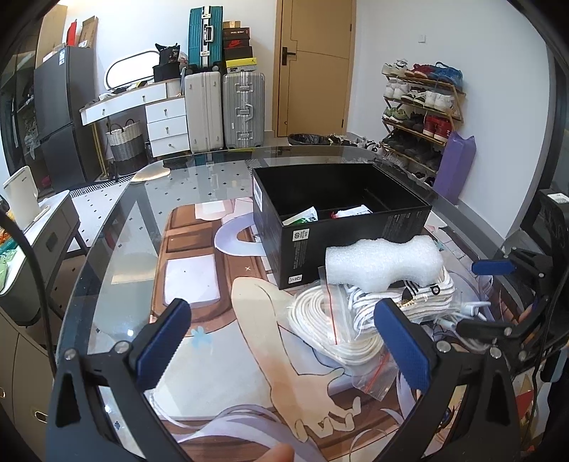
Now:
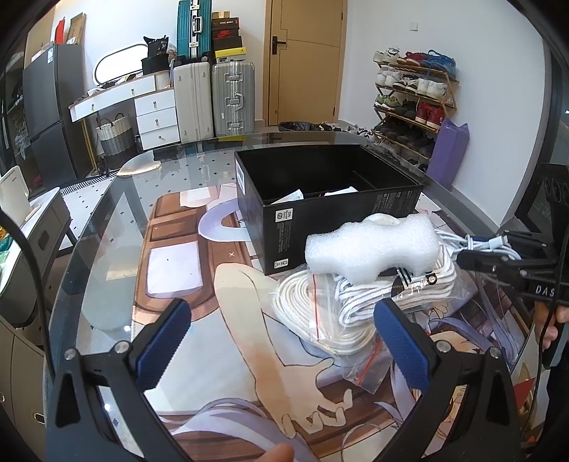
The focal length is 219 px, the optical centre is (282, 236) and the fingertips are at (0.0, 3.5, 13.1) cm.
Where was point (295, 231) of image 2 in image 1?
[310, 249]
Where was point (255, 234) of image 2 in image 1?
[271, 249]
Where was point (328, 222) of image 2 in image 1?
[342, 241]
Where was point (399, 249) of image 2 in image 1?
[408, 261]
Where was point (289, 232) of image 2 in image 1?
[304, 250]
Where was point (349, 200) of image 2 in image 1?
[362, 221]
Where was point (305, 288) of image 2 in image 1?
[320, 302]
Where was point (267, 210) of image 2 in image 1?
[286, 230]
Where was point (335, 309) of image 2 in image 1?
[346, 322]
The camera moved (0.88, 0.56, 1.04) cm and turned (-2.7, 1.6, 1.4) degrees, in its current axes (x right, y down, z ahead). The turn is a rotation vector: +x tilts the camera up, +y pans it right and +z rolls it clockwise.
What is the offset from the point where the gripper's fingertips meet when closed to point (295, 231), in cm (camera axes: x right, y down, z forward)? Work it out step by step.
Same point in image 1: (310, 249)
Lens distortion: small
With the camera's turn undone = (310, 249) rotated by (2.7, -1.6, -1.4) degrees = (304, 238)
Parallax in x = 304 - 295 = 9 px, too small to triangulate
Depth ≈ 16.8 cm
Right of the camera = (x - centre x) · depth / focal length = (295 - 282) · 16.8 / 219 = 1.0 cm
Down from the camera = (y - centre y) · depth / focal length = (231 - 236) · 16.8 / 219 = -0.4 cm
Offset = (right, down, depth) - fingertips = (1.0, -0.4, 16.8) - (0.0, 3.5, 13.1) = (1.0, -3.9, 3.7) cm
Is that point where the fingertips would close? no
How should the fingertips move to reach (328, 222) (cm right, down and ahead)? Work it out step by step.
Same point in image 1: (342, 241)
Lens distortion: small
With the camera's turn undone = (342, 241) rotated by (2.7, -1.6, -1.4) degrees = (335, 229)
Parallax in x = 335 - 328 = 7 px, too small to triangulate
Depth ≈ 17.4 cm
Right of the camera = (x - centre x) · depth / focal length = (328 - 282) · 17.4 / 219 = 3.7 cm
Down from the camera = (y - centre y) · depth / focal length = (222 - 236) · 17.4 / 219 = -1.1 cm
Offset = (right, down, depth) - fingertips = (3.7, -1.1, 17.4) - (0.0, 3.5, 13.1) = (3.7, -4.6, 4.3) cm
Is that point where the fingertips would close? no
